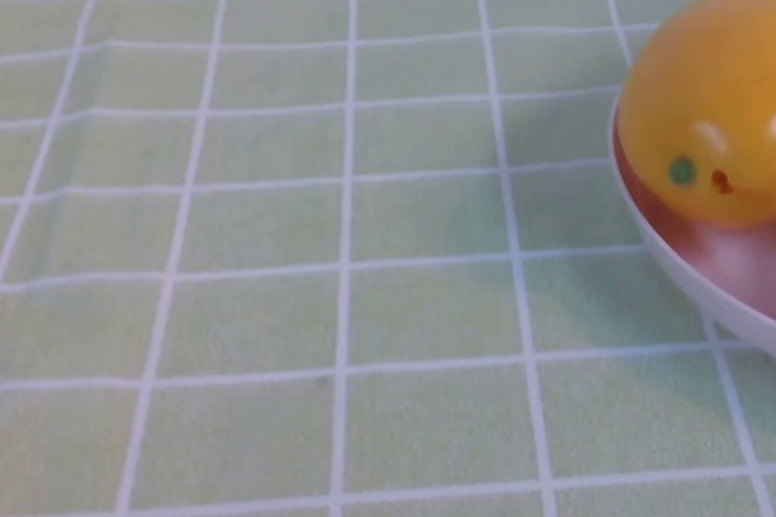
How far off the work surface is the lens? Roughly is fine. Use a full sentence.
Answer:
The lens's height over the work surface is 21 cm.
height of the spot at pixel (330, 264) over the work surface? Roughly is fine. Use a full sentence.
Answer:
The spot at pixel (330, 264) is 0 cm above the work surface.
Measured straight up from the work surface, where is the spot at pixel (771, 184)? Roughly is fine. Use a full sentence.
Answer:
Measured up from the work surface, the spot at pixel (771, 184) is at 4 cm.
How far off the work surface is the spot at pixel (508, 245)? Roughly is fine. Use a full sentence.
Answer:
Relative to the work surface, the height of the spot at pixel (508, 245) is 0 cm.
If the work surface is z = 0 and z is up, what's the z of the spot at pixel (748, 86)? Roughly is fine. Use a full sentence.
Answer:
Relative to the work surface, the height of the spot at pixel (748, 86) is 6 cm.
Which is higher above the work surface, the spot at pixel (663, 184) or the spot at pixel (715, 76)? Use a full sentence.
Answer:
The one that's higher is the spot at pixel (715, 76).
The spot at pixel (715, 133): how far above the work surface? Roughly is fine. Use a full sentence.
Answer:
Relative to the work surface, the height of the spot at pixel (715, 133) is 5 cm.
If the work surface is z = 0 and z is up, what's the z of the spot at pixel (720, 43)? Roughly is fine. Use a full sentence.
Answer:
Relative to the work surface, the height of the spot at pixel (720, 43) is 6 cm.
